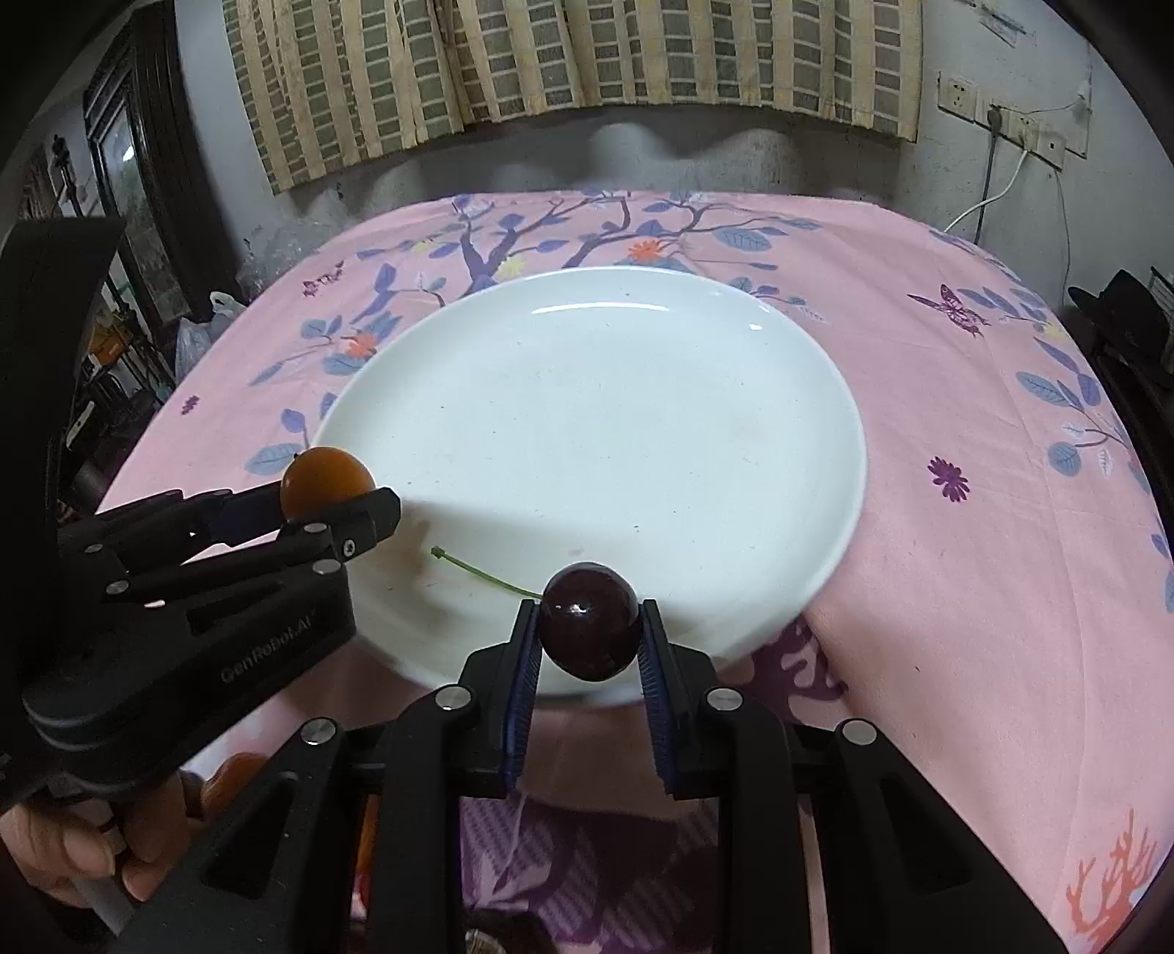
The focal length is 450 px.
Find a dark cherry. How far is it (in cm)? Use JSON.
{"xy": [589, 621], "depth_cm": 10.6}
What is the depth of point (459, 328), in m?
0.257
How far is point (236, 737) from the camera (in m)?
0.141
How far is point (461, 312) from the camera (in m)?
0.258
